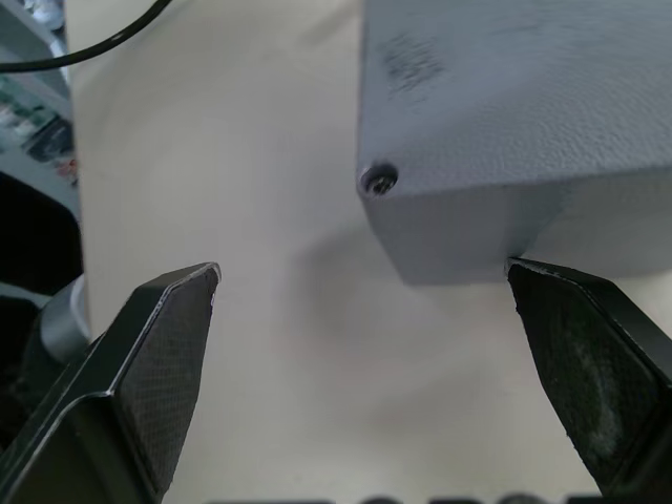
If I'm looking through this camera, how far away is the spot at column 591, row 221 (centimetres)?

Approximately 8.2 centimetres.

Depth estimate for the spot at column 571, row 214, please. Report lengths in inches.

Approximately 3.1 inches.

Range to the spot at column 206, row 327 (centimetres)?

Approximately 9.5 centimetres.

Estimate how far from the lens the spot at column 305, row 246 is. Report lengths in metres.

Approximately 0.148 metres.

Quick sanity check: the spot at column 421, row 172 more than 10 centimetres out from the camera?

Nope.

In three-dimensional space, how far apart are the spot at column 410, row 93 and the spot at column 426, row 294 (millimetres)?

Approximately 64 millimetres.

